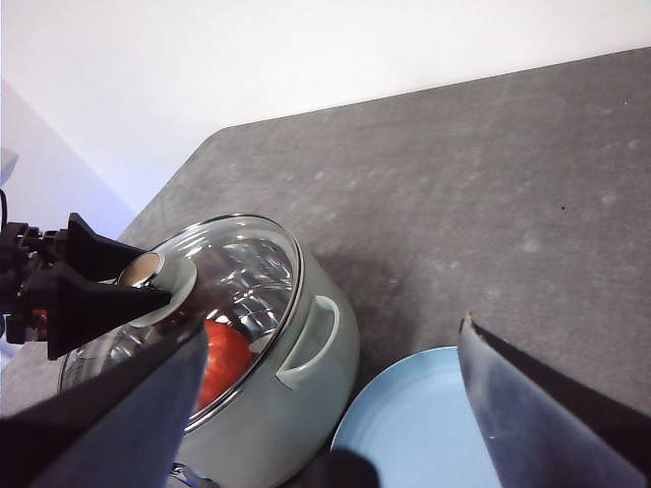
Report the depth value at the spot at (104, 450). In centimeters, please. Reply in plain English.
In camera coordinates, the spot at (104, 450) has a depth of 8 centimetres.
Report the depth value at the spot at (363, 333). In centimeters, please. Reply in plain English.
In camera coordinates, the spot at (363, 333) has a depth of 47 centimetres.
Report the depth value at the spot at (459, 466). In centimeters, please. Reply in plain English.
In camera coordinates, the spot at (459, 466) has a depth of 35 centimetres.
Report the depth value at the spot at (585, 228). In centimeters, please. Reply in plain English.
In camera coordinates, the spot at (585, 228) has a depth of 44 centimetres.
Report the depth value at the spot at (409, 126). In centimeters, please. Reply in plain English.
In camera coordinates, the spot at (409, 126) has a depth of 70 centimetres.
